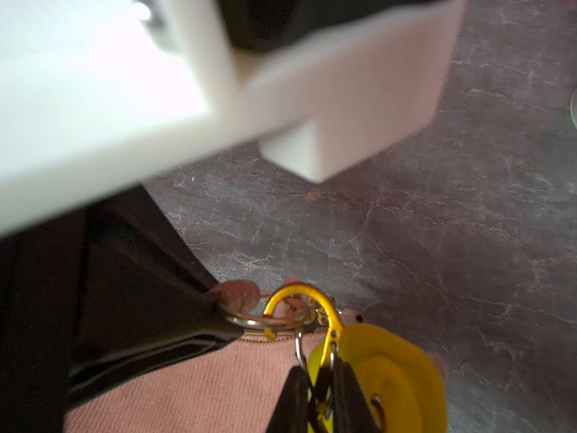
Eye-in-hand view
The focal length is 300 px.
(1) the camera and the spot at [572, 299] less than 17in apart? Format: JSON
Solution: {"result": true}
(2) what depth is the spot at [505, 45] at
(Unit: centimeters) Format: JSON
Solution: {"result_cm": 31.9}
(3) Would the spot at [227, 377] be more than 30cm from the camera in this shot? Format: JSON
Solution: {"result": false}
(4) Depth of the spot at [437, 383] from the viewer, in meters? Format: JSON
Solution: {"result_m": 0.107}
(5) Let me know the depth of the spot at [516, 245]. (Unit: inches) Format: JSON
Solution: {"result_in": 9.5}
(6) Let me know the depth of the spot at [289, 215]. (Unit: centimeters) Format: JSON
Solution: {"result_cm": 30.7}
